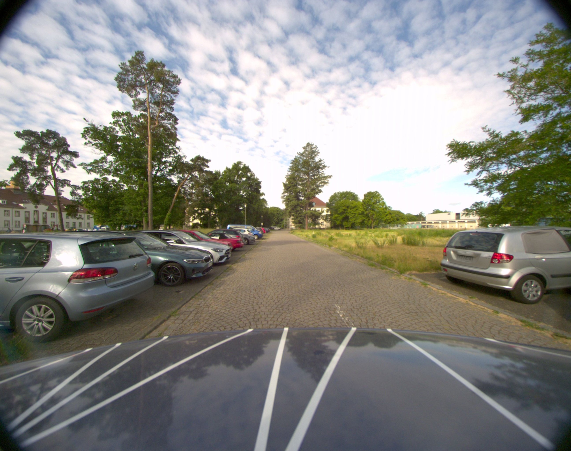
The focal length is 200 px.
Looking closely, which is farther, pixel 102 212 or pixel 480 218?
pixel 102 212

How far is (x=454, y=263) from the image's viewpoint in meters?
4.87

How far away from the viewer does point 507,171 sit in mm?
7108

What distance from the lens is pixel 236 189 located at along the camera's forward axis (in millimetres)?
70656

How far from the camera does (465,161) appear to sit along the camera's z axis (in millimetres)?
7857

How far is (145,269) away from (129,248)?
20.5 inches

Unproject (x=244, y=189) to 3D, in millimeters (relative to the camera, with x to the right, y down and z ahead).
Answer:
(-15135, -13615, 72167)

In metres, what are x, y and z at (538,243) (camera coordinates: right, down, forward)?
(5.04, 0.31, 4.02)

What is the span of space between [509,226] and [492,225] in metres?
0.47

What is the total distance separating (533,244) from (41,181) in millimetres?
66257

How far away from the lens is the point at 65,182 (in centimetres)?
4272

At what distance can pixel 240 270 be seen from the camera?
7984mm

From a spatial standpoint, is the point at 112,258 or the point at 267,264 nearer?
the point at 112,258

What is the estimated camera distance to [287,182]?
241ft

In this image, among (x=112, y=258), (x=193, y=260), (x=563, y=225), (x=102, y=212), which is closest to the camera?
(x=112, y=258)

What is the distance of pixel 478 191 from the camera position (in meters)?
9.83

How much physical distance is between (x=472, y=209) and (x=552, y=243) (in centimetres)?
479

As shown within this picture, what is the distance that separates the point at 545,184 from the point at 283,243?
51.8 feet

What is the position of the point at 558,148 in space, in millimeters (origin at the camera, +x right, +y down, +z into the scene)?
(8617, -2517, 6366)

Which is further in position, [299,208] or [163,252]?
[299,208]

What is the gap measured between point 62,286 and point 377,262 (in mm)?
8945

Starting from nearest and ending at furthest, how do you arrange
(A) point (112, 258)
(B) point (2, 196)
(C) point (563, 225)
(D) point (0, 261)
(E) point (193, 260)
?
(D) point (0, 261) < (A) point (112, 258) < (E) point (193, 260) < (C) point (563, 225) < (B) point (2, 196)

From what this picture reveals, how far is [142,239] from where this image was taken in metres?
6.21
